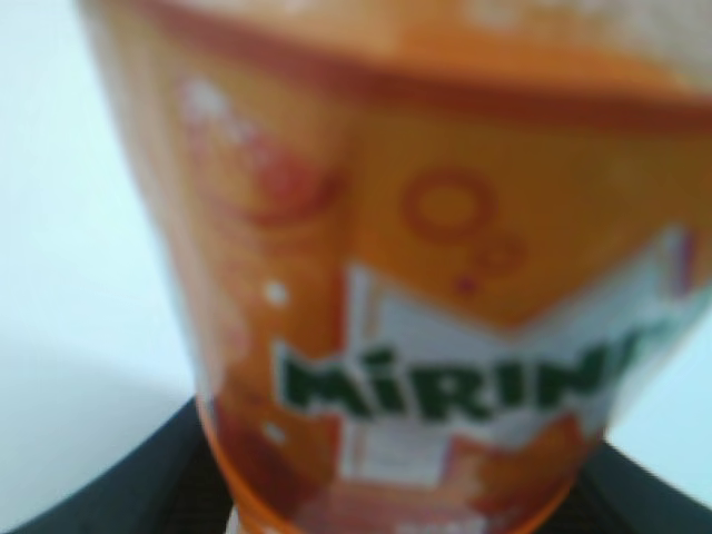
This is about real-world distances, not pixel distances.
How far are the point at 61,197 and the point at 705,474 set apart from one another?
262mm

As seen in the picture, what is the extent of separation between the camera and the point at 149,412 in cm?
17.5

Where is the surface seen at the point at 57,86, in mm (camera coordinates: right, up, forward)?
(-159, 87, 295)

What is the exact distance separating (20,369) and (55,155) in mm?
115

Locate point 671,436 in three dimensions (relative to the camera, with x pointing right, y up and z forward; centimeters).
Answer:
(10.3, -6.2, 18.1)

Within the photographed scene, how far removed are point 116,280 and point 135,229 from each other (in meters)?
0.03

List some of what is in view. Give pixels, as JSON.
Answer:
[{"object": "blurred orange label", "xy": [445, 312]}]

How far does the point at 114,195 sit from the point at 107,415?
10.6cm

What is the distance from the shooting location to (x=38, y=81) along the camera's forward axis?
11.63 inches

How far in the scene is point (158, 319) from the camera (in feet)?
0.65

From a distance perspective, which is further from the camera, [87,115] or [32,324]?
[87,115]

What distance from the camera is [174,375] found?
18.4cm

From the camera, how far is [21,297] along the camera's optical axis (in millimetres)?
201

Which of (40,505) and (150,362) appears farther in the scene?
(150,362)

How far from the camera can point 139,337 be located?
193 mm

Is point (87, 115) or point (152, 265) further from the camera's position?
point (87, 115)

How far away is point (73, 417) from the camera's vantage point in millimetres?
172

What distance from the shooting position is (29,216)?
0.23m
